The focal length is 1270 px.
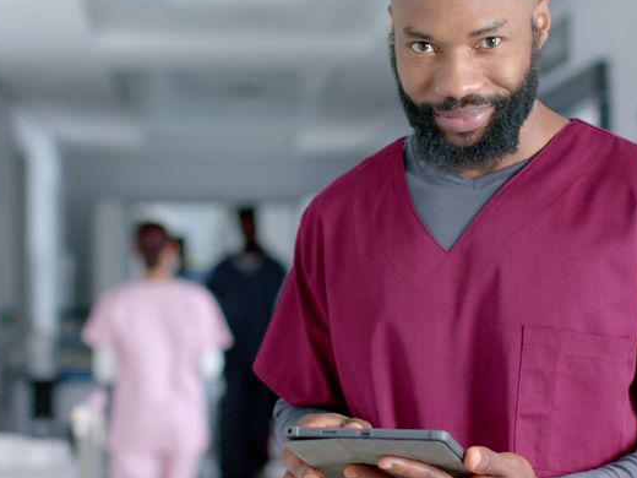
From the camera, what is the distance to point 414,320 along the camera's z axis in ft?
4.36

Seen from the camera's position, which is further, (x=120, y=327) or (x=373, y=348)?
(x=120, y=327)

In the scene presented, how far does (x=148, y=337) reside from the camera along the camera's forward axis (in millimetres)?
4789

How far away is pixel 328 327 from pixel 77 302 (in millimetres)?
12512

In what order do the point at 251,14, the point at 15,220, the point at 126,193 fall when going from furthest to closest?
the point at 126,193 → the point at 15,220 → the point at 251,14

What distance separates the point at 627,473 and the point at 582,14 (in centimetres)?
450

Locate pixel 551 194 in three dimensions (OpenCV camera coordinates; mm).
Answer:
(244, -47, 1327)

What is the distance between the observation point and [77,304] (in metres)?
13.7

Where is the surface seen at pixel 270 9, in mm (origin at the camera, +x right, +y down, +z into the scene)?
(-271, -1285, 7101)

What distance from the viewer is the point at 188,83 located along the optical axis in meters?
9.69

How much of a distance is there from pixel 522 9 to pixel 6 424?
7.73m

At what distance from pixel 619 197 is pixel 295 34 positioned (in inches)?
254

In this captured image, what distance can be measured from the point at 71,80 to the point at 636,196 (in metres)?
7.47

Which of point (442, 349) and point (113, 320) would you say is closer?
point (442, 349)

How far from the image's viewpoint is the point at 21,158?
31.2 ft

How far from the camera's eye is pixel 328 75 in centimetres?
878

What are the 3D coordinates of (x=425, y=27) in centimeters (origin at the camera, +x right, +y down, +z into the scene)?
(11, -21, 129)

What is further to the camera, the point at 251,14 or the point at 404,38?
the point at 251,14

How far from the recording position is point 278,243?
20090mm

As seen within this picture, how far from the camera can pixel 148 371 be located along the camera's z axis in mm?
4762

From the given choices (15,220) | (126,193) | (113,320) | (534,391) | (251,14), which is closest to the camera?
(534,391)

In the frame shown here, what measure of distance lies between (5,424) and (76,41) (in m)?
2.89

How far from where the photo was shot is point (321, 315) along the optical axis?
1501 mm
